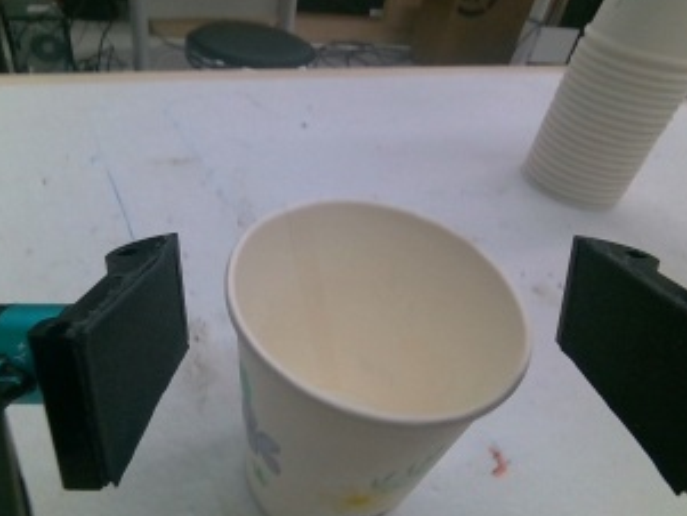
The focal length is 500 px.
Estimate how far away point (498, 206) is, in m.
0.324
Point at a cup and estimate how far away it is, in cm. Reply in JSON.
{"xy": [375, 361], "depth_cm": 15.4}
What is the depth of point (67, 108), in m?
0.332
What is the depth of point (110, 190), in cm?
26.6
